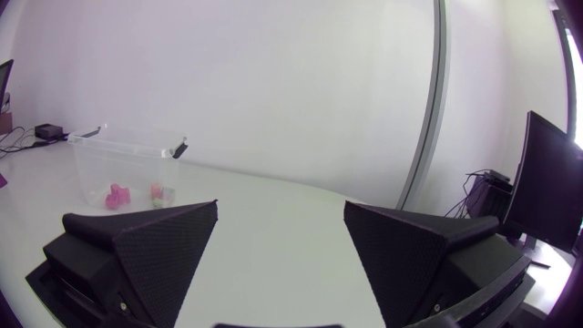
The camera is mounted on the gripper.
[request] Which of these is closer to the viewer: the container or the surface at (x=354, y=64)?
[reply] The container is closer to the camera.
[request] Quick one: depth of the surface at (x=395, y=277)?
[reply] 0.056 m or so.
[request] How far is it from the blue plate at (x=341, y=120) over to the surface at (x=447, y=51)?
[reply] I don't see the blue plate anywhere in the frame.
